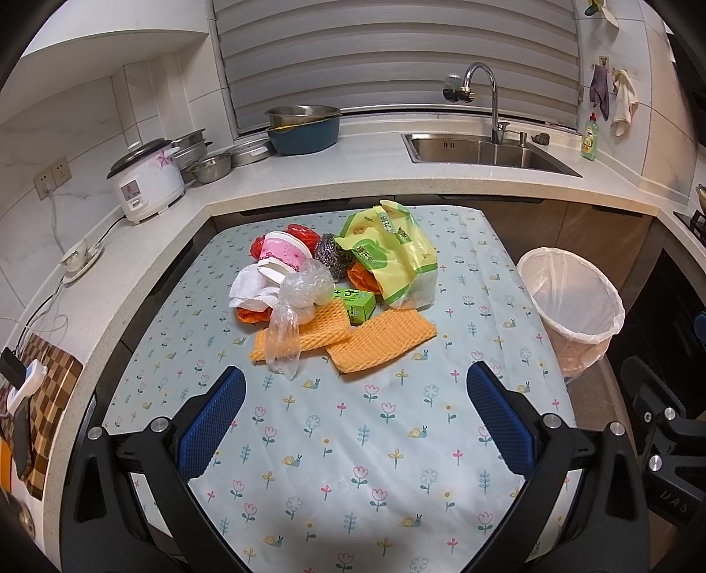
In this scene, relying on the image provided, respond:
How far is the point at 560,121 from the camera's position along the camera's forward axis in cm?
83.9

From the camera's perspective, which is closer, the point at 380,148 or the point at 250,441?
the point at 250,441

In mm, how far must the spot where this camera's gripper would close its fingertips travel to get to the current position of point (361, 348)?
189

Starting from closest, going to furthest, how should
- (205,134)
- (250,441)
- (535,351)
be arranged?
1. (250,441)
2. (535,351)
3. (205,134)

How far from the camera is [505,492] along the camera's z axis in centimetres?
17.5

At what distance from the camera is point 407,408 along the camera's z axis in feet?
0.88

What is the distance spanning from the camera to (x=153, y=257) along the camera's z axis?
1.539ft

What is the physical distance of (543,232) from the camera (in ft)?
2.07

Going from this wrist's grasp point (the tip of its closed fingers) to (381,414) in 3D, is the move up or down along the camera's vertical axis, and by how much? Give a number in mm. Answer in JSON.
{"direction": "down", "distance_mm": 102}

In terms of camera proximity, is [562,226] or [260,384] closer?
[260,384]

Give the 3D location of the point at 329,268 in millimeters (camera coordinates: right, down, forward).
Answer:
(-37, -26, 410)

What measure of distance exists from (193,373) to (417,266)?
35.0 cm

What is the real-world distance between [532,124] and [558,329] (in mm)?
1073

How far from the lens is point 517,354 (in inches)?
11.41

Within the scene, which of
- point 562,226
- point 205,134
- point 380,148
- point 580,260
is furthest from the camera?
point 205,134

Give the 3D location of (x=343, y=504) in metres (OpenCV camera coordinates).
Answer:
(-0.010, 0.209, 0.197)

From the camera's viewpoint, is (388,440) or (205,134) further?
(205,134)

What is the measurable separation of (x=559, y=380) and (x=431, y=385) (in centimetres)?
16.8

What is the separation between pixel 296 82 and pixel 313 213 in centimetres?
72.9

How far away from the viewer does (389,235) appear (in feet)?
1.20

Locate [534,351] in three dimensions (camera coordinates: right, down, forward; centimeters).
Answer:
(23.2, 8.4, 28.6)

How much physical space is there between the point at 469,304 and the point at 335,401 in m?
0.23

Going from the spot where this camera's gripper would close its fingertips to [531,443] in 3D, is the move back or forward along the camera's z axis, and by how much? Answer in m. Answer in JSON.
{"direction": "back", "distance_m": 0.073}

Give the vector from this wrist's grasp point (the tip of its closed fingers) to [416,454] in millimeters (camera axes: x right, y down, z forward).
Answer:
(63, 133, 97)

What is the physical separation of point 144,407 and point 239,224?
1.719ft

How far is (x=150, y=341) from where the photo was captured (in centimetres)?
39.0

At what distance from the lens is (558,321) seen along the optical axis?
20.30 inches
